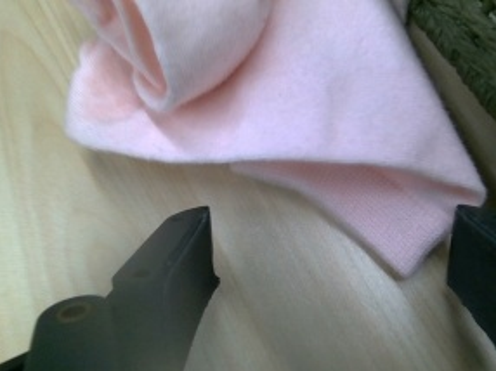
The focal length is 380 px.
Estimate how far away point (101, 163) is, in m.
0.12
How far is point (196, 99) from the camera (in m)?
0.11
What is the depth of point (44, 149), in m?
0.13
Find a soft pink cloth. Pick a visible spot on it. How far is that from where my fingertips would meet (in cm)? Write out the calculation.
Where the fingertips would meet: pixel (327, 229), depth ≈ 11.2 cm
Soft pink cloth: pixel (276, 87), depth ≈ 10.9 cm
Forward = object depth - fingertip depth = 10.9 - 11.2 = -0.3 cm
Right of the fingertips ≈ -1.5 cm
Down from the fingertips ≈ -4.1 cm
Distance = √(forward² + right² + down²) = √((-0.3)² + (-1.5)² + (-4.1)²) = 4.4 cm
